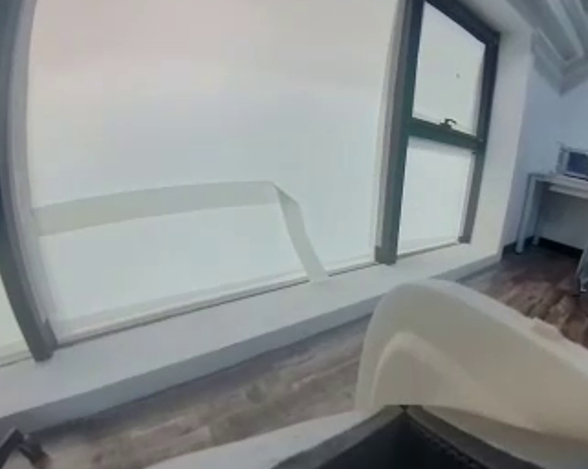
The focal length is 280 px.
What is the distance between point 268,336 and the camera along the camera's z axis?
100.9 centimetres

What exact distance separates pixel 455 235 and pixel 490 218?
318mm

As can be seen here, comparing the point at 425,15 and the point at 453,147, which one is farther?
the point at 453,147

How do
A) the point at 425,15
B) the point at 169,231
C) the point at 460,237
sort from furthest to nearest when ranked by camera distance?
the point at 460,237, the point at 425,15, the point at 169,231

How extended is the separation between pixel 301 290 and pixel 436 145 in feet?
4.121

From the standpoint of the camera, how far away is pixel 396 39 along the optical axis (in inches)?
50.02

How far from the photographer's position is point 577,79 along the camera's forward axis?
1.535m

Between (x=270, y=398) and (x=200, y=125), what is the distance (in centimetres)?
98.7

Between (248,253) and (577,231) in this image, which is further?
(577,231)

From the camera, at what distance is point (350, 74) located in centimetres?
126.3

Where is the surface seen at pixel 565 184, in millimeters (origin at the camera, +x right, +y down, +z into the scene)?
(2047, -484, 1463)

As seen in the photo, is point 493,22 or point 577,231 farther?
point 577,231

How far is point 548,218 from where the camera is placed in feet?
6.446

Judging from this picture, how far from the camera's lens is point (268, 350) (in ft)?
3.323

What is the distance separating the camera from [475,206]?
1.852 meters

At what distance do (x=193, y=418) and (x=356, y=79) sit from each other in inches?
59.74

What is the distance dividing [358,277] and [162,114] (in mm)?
1123

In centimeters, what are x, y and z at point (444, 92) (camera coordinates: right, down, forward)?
(88.0, -94.9, 150.0)

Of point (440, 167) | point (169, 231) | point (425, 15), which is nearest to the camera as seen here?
point (169, 231)

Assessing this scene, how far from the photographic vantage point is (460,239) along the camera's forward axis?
196.2 cm

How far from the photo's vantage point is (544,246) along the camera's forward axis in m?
2.021

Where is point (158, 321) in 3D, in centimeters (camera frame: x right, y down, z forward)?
(-56.0, 33.0, 111.7)

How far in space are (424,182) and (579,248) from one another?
6.180ft
